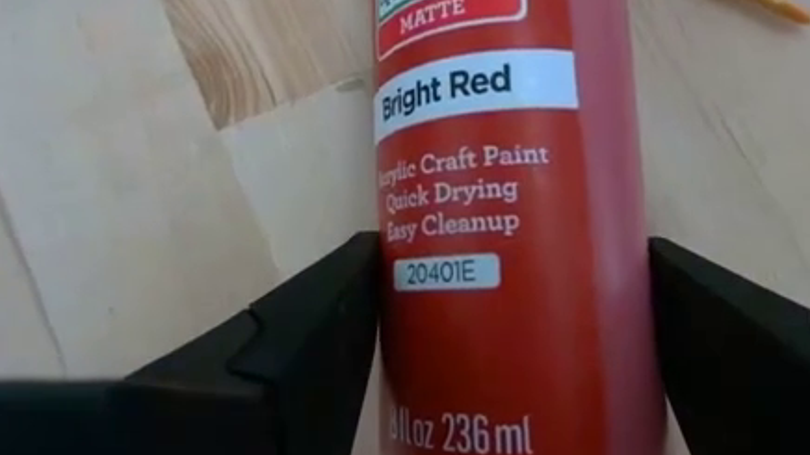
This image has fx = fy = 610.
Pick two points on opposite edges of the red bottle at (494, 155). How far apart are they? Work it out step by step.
Actual size ≈ 4.1 cm
Opposite edges: (378, 158), (638, 153)
Apparent size = √((638 − 378)² + (158 − 153)²) = 260 px
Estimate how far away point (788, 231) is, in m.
0.131
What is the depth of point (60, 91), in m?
0.114
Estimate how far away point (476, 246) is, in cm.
8.5
